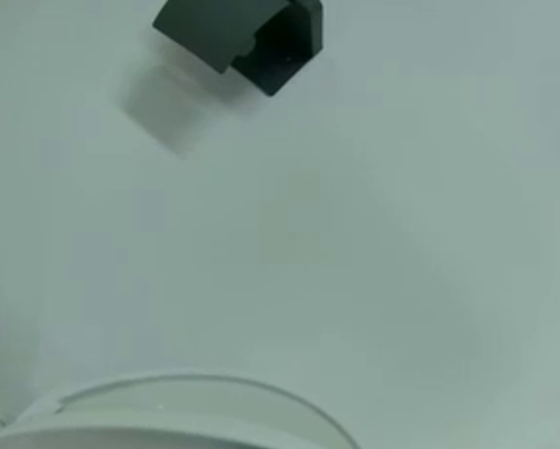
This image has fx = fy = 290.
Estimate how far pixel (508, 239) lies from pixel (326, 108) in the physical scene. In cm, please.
Best guess: 31.9 centimetres.
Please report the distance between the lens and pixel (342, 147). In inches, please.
Roughly 15.8 inches from the viewpoint.
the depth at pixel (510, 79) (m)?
0.376 metres, roughly.
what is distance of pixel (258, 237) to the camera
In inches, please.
16.1 inches from the camera.
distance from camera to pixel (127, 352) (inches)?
The depth is 16.9 inches.
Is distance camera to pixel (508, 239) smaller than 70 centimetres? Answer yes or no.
yes
